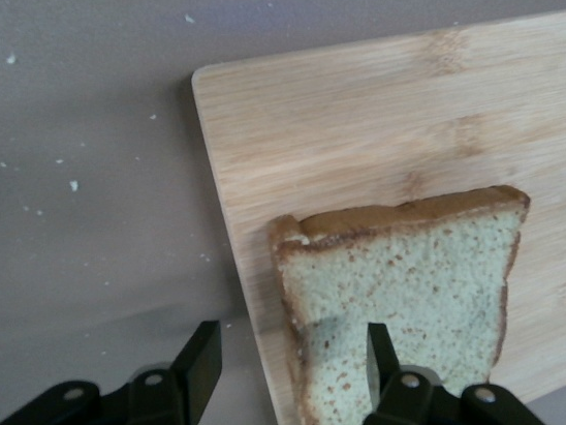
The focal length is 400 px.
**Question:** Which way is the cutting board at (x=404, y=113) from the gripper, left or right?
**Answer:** right

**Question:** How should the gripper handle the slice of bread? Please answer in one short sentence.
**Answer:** It should grasp the slice gently to avoid crushing or tearing it.

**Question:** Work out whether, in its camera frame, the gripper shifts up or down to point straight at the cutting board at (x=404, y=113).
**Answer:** up

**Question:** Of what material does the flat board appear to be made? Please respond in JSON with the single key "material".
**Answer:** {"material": "wood or bamboo"}

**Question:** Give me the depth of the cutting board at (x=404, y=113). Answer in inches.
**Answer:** 6.4 in

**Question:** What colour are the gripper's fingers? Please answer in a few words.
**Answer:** The fingers are black.

